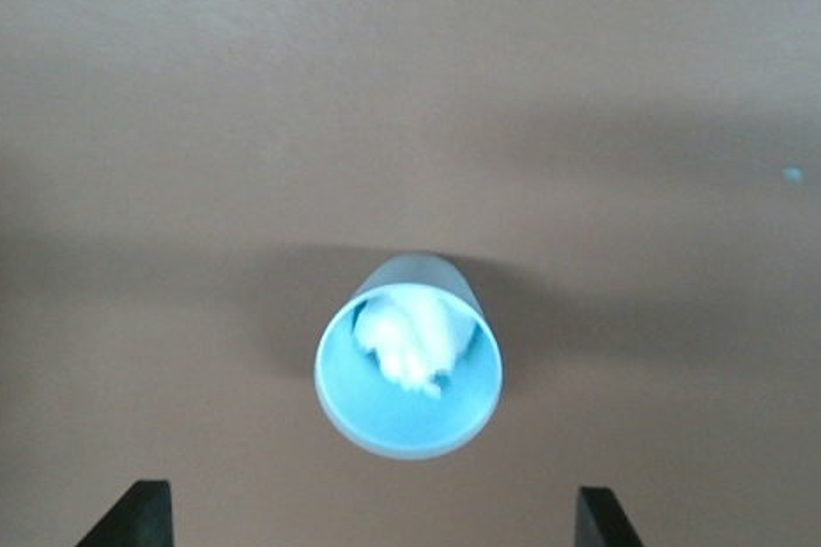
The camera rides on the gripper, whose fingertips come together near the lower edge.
> Measured only along the gripper's pointing direction, how far away from the fingertips is the cup seen at [390, 420]? I need it in millimeters. Digits only.
144
